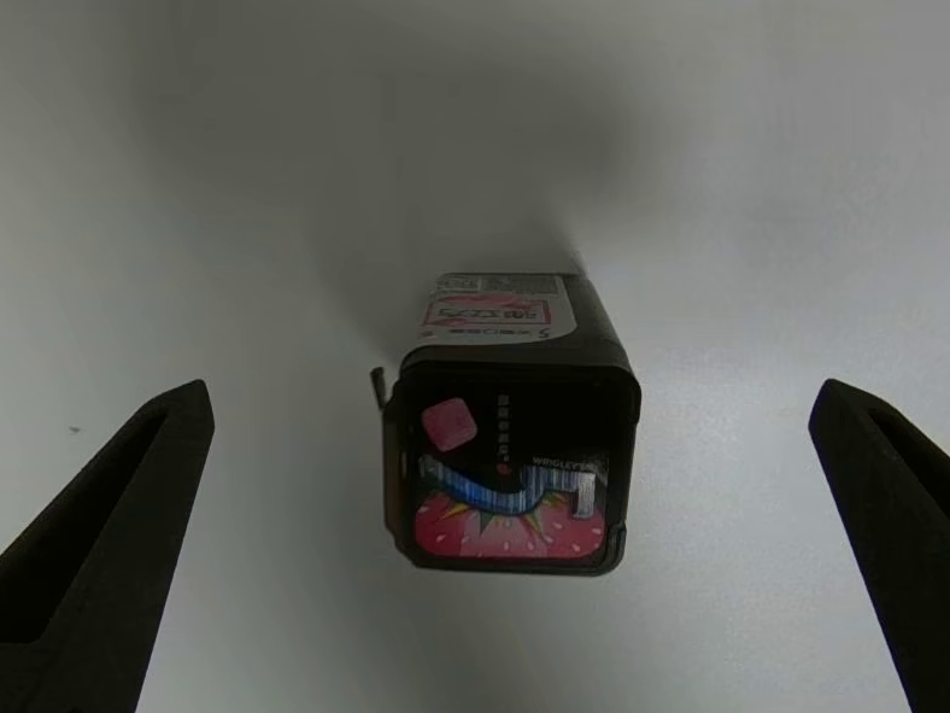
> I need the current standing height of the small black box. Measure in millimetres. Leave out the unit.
84
